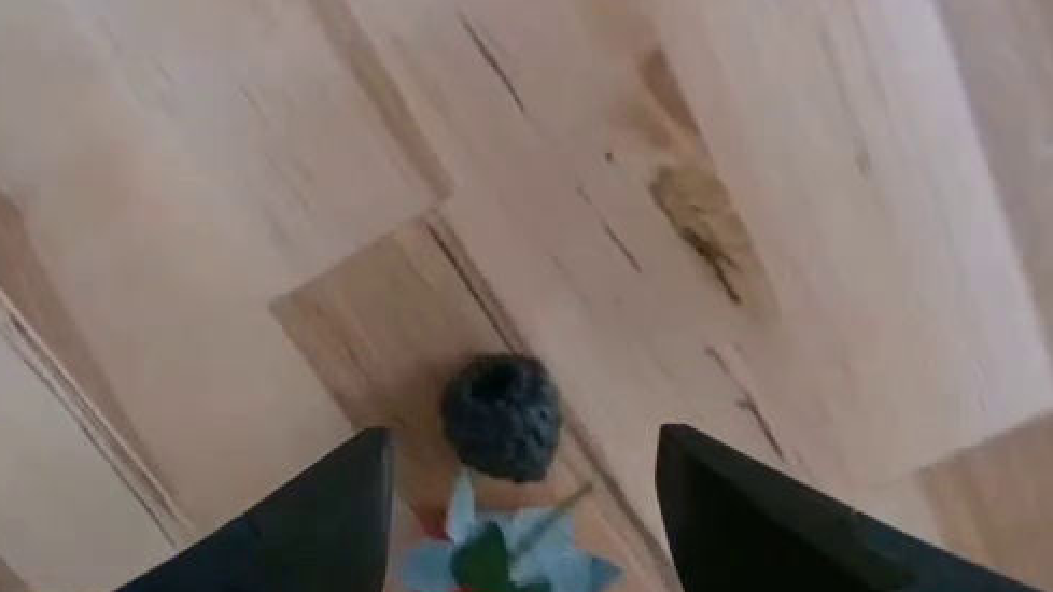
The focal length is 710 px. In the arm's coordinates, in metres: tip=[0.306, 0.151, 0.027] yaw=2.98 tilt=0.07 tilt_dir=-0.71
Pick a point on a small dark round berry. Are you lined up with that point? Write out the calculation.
Small dark round berry: pixel (500, 414)
Where the gripper would land: (529, 404)
Offset right in the picture ≈ -0.005 m
Offset up in the picture ≈ -0.002 m
Picture right, in the arm's axes = (cos(yaw), sin(yaw)) = (cos(2.98), sin(2.98)) = (-0.987, 0.161)
Picture up, in the arm's axes = (-sin(yaw), cos(yaw)) = (-0.161, -0.987)
Move = offset right * picture right + offset up * picture up = -0.005 * (-0.987, 0.161) + (-0.002) * (-0.161, -0.987) = (0.005, 0.001) m
Goal = tip + move = (0.306, 0.151) + (0.005, 0.001) = (0.311, 0.152) m
Distance to move = sqrt(0.005^2 + 0.001^2) = 0.005 m
Lined up (within 0.02 m)? 0.005 < 0.02, so yes
